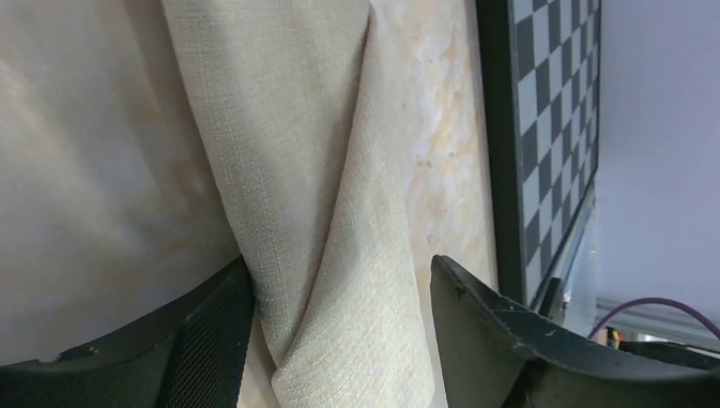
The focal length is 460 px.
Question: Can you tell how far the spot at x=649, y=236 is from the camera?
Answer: About 67.5 cm.

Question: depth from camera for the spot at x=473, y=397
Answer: Approximately 10.3 cm.

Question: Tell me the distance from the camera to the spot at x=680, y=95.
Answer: Around 54.4 cm.

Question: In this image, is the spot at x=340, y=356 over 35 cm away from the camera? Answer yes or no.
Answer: no

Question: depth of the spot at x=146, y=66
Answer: About 11.6 cm.

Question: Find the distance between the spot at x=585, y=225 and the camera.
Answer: The spot at x=585, y=225 sits about 62.9 cm away.

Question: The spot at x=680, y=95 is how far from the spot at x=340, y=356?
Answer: They're about 55.9 cm apart.

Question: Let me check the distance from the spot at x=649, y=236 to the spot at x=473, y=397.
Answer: Approximately 69.3 cm.

